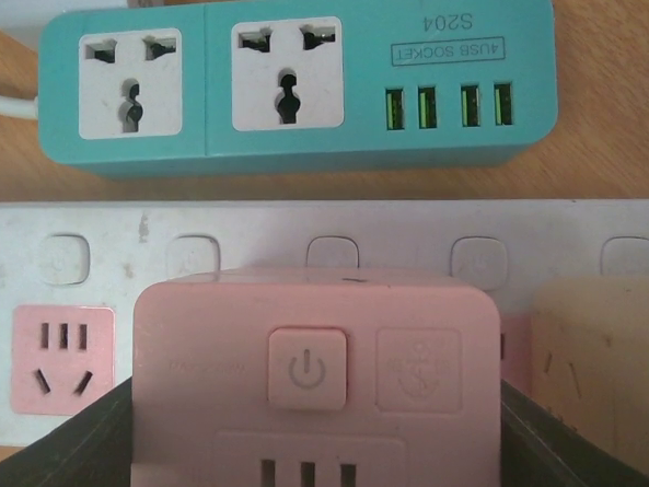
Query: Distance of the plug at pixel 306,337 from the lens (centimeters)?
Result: 6.7 centimeters
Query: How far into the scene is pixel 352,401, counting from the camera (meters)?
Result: 0.068 meters
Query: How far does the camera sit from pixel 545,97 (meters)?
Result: 0.123 meters
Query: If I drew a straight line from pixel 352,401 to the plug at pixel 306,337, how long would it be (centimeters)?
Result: 1.2 centimeters
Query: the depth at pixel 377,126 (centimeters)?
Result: 12.6 centimeters
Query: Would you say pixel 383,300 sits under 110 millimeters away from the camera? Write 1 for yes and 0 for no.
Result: 1
